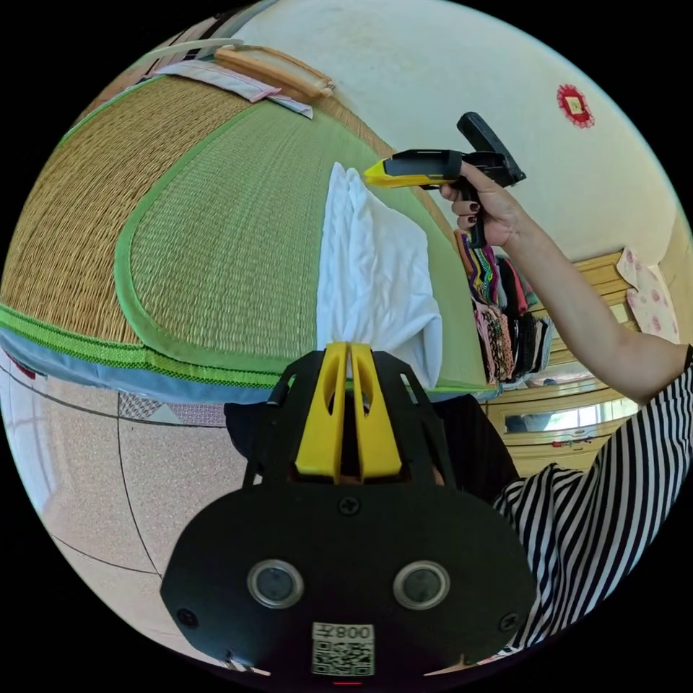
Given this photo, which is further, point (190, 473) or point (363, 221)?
point (190, 473)

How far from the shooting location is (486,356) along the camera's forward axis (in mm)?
1074

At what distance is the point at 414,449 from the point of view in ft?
0.216

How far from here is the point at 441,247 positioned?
863 mm

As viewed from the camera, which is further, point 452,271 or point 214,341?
point 452,271

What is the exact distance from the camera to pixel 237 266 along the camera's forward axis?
19.4 centimetres

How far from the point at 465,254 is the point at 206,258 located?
1622 mm

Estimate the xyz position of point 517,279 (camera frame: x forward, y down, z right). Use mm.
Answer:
(1383, -672, 1535)

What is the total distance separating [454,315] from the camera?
742 millimetres

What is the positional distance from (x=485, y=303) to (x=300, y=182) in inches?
62.74

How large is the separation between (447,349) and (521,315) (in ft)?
4.977

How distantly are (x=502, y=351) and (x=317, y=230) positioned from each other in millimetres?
1259

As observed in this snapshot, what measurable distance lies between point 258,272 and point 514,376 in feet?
6.604

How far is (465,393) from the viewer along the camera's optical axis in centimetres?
74.8

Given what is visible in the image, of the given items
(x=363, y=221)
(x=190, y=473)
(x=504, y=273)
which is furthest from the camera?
(x=504, y=273)

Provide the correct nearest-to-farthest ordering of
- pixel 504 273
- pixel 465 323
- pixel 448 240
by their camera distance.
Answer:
pixel 465 323 < pixel 448 240 < pixel 504 273

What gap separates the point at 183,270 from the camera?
14.8cm

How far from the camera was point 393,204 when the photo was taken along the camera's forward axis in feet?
1.830

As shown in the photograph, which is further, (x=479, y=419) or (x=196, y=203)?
(x=479, y=419)

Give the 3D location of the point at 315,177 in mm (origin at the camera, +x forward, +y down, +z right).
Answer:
(316, -355, -69)

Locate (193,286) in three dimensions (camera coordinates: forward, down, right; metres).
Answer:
(0.156, -0.065, -0.151)

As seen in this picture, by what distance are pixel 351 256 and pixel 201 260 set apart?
0.751 ft

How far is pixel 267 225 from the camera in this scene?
22.8cm
